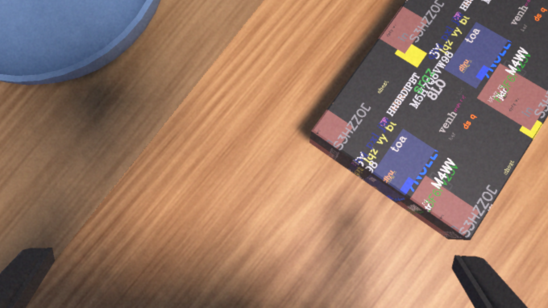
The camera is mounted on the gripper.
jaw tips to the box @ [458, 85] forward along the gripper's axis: 9.7 cm
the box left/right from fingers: right 9.3 cm
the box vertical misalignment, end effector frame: up 1.8 cm
